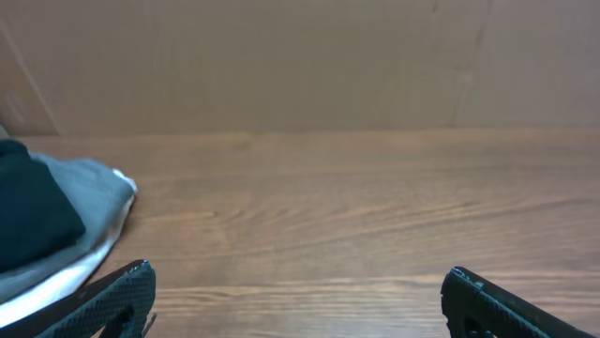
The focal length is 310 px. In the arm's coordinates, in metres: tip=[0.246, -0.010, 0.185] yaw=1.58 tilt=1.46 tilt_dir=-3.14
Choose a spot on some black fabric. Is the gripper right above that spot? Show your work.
Black fabric: at (42, 226)
Spot straight below the gripper: below the picture
Offset right in the picture ≈ -0.230 m
Offset up in the picture ≈ 0.138 m
Picture right, in the arm's axes = (cos(yaw), sin(yaw)) = (cos(1.58), sin(1.58)) = (-0.009, 1.000)
Picture up, in the arm's axes = (-sin(yaw), cos(yaw)) = (-1.000, -0.009)
Move = offset right * picture right + offset up * picture up = -0.230 * (-0.009, 1.000) + 0.138 * (-1.000, -0.009) = (-0.136, -0.231) m
Target = tip + move = (0.246, -0.010) + (-0.136, -0.231) = (0.110, -0.241) m
Distance to move = sqrt((-0.136)^2 + (-0.231)^2) = 0.268 m
Lined up (within 0.02 m)? 0.268 >= 0.02, so no
